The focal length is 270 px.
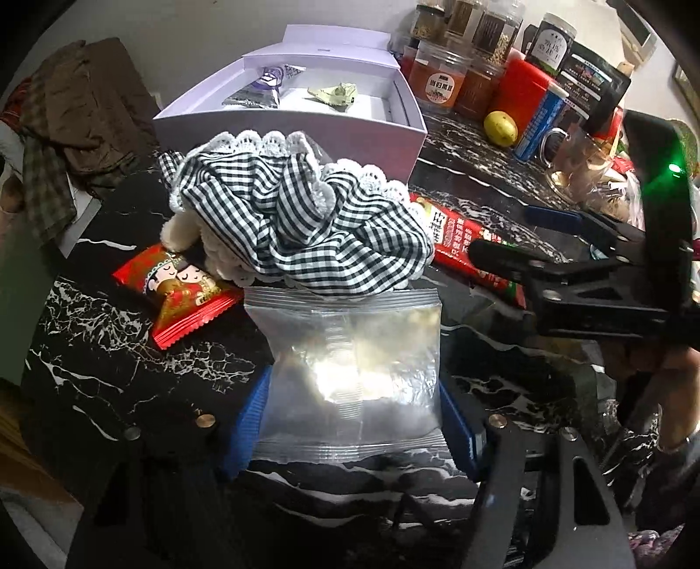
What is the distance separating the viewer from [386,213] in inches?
4.16

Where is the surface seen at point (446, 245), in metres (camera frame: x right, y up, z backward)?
(0.068, 0.035, -0.176)

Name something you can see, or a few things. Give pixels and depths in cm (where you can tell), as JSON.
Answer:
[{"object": "black-and-white checked scrunchie", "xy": [302, 219], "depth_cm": 9.2}, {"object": "glass mug", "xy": [577, 161]}, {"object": "small red cartoon packet", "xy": [183, 293], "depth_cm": 10.9}, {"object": "clear plastic packet", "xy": [350, 363]}]

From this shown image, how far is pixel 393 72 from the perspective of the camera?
0.27 m

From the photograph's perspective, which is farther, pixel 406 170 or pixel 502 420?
pixel 406 170

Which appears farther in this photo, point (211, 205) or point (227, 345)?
point (227, 345)

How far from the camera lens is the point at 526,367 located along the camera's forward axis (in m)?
0.15

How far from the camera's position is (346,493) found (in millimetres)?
105

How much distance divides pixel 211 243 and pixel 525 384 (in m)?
0.20

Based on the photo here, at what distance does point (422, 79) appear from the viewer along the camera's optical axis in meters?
0.29

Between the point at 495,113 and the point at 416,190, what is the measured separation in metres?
0.25

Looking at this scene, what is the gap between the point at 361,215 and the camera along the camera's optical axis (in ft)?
0.33

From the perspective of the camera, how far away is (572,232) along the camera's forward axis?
153mm

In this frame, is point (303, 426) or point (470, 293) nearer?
point (303, 426)

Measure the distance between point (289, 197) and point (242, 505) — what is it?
14.0cm

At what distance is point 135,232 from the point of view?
15.4 cm

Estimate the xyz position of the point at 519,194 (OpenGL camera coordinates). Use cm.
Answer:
(20.4, 12.1, -25.8)

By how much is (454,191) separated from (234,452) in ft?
0.84
